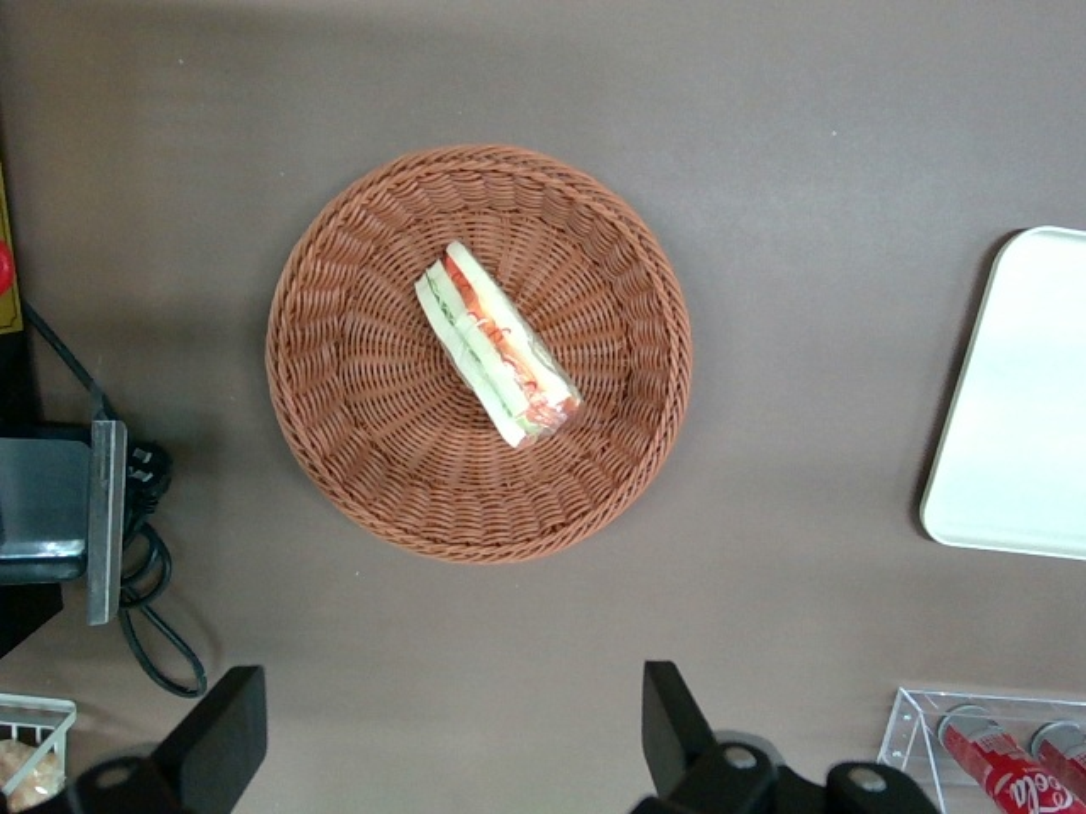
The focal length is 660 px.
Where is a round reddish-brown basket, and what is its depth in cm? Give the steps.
Location: (375, 390)
Edge pixels: (265, 354), (691, 354)
Span in pixels = 691 - 265 = 426 px
True span: about 29.4 cm
Depth = focal length * true span / span in pixels = 660 * 29.4 / 426 = 45.5 cm
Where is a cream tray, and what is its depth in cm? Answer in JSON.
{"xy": [1018, 407], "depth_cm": 54.1}
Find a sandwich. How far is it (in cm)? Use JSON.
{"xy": [498, 345], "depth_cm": 41.5}
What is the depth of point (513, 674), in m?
0.58
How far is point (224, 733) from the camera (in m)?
0.12
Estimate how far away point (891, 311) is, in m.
0.52
